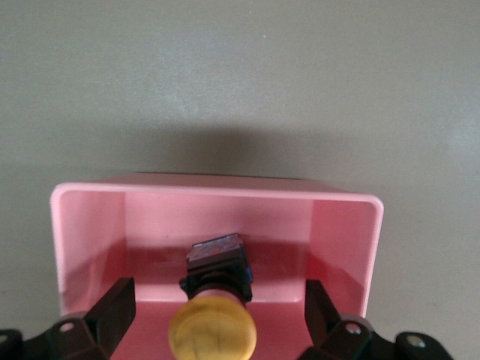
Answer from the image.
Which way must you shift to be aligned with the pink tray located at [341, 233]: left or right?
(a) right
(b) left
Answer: (a)
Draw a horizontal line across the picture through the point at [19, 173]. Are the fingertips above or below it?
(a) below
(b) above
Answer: (a)
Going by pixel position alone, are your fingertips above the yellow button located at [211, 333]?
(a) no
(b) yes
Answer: (b)
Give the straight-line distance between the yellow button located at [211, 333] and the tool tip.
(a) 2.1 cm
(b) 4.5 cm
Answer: (b)
